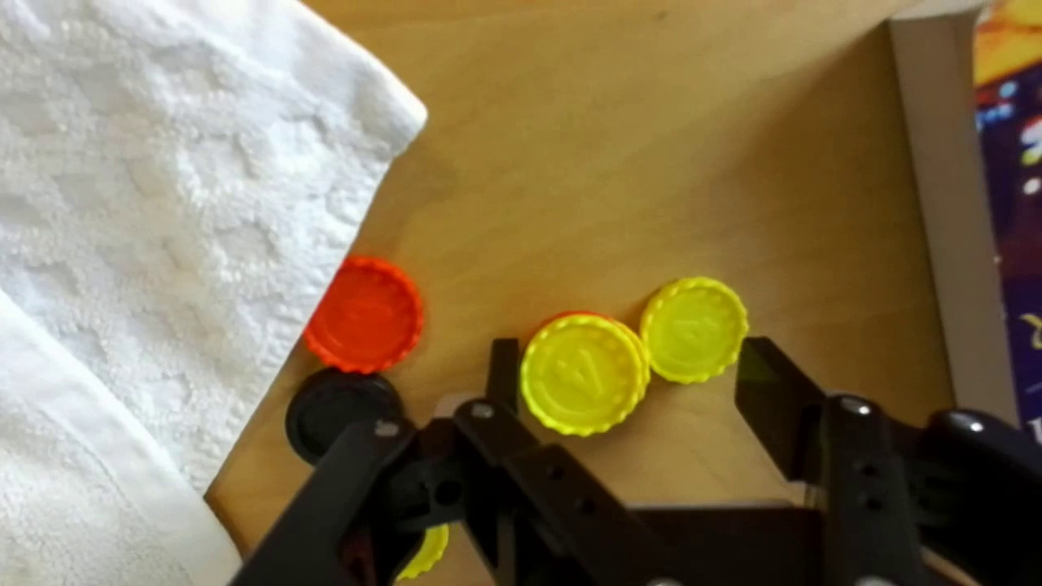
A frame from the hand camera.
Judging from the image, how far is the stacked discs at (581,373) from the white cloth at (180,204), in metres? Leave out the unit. 0.105
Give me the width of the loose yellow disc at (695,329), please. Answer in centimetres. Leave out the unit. 3.1
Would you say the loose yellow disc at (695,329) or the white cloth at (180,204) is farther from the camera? loose yellow disc
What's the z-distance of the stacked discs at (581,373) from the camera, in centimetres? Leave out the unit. 16.6
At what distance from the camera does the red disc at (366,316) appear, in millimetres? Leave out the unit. 157
